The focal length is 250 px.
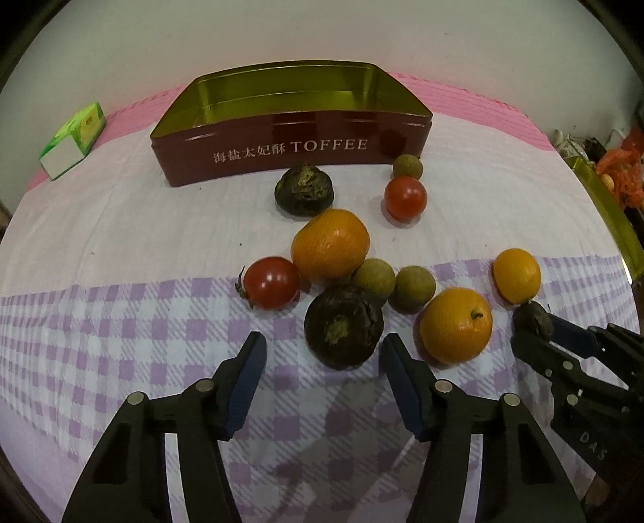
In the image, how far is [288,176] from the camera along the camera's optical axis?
15.3cm

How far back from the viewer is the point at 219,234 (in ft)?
0.509

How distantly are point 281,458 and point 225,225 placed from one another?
0.147 m

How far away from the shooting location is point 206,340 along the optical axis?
12.2 centimetres

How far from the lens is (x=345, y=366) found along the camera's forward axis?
111mm

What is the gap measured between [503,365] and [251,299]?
157 mm

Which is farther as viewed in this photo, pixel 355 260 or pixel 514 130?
pixel 514 130

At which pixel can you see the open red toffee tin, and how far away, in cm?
(290,149), 17.3 cm

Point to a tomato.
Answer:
[272,282]

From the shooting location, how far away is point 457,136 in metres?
0.245

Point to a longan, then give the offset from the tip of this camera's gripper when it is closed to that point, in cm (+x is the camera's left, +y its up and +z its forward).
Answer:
(407, 165), offset (-6.5, 11.8, 4.2)

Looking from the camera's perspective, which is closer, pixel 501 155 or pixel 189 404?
pixel 189 404

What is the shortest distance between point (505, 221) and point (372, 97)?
0.232m

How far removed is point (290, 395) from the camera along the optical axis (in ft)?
0.368

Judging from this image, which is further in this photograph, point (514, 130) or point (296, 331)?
point (514, 130)

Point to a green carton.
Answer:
[74, 138]

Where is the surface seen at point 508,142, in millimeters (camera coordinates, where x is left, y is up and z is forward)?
(-291, 206, 271)

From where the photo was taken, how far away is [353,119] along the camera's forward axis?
0.514 ft

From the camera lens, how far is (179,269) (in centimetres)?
14.1

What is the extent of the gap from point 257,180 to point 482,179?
0.717ft

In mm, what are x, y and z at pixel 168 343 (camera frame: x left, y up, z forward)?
(90, -41, 118)
